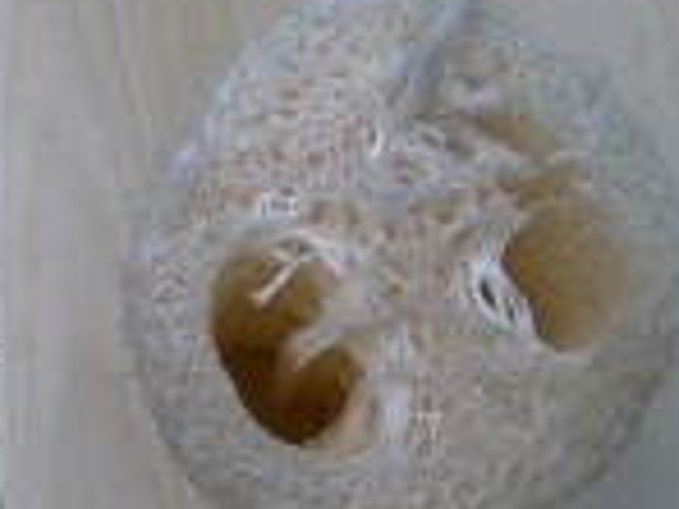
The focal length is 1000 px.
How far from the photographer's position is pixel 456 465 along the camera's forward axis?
107 mm

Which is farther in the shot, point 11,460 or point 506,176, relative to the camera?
point 11,460

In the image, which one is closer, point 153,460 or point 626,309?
point 626,309

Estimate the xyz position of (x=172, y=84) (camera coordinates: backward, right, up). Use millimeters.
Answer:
(-194, -33, 32)

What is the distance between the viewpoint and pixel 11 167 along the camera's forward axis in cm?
18.8

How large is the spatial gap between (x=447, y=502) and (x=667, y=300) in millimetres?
32

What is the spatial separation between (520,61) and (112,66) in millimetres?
108

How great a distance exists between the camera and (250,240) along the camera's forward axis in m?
0.106

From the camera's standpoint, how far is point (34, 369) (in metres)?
0.180

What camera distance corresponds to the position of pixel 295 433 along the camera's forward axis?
0.365ft

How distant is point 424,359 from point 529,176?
0.023 meters

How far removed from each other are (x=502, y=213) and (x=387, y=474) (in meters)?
0.030

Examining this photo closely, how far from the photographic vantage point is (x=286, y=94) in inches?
4.20

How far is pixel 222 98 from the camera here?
107mm

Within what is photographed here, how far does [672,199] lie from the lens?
10.9 centimetres

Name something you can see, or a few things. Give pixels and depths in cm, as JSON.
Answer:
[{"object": "loofah", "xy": [410, 323], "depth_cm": 10.8}]

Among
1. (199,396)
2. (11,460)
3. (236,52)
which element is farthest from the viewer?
(236,52)

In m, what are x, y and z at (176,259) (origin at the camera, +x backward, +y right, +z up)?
(-0.105, -0.017, -0.001)
